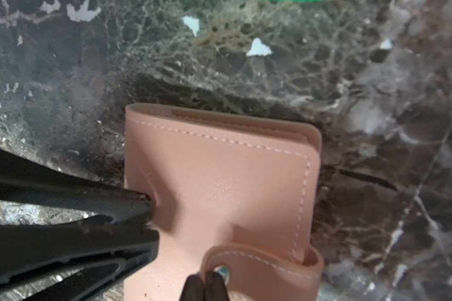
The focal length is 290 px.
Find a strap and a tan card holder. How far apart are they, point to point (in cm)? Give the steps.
Strap: pixel (270, 283), depth ≈ 9.4 cm
Tan card holder: pixel (225, 171), depth ≈ 9.8 cm
Offset across the image ≈ 3.6 cm
Depth offset = 9.8 − 9.4 = 0.4 cm
Distance = √(offset across the image² + depth offset²) = √(3.6² + 0.4²) = 3.6 cm
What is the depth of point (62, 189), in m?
0.10
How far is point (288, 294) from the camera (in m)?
0.09
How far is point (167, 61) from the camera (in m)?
0.12
